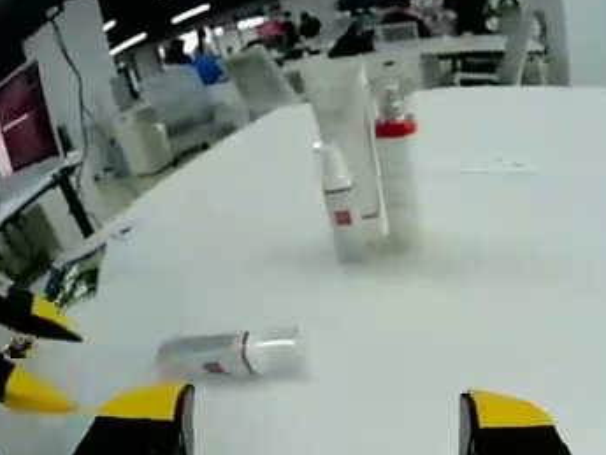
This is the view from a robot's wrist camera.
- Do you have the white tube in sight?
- Yes
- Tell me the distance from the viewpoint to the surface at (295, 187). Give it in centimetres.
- 57.7 cm
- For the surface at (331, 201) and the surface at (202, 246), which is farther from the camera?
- The surface at (202, 246)
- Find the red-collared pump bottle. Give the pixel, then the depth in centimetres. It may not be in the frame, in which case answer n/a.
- (396, 178), 33.3 cm
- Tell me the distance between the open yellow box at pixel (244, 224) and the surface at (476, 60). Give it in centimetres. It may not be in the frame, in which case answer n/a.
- n/a
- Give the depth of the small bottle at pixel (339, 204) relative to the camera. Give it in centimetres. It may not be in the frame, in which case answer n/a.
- 33.8 cm
